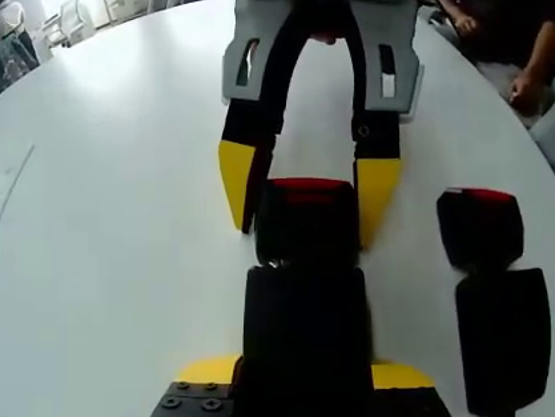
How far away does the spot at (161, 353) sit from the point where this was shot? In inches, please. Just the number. 5.0
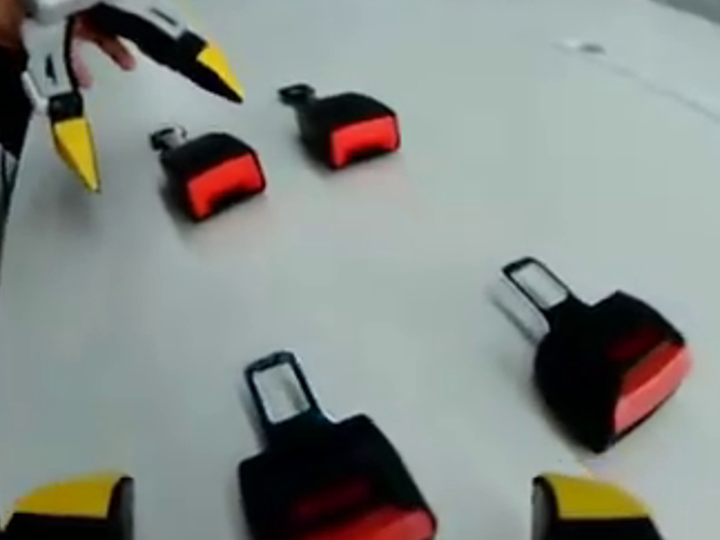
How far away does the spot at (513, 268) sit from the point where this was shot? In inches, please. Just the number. 7.9
